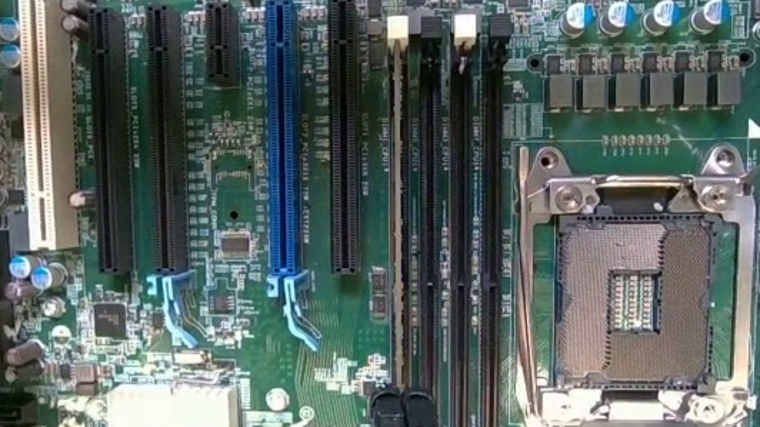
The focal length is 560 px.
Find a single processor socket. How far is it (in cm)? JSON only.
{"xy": [642, 296], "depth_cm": 18.7}
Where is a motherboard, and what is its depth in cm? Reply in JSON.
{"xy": [256, 140], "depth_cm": 19.5}
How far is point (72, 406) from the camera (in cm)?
20.8
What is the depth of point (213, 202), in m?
0.198
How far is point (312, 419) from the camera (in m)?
0.201
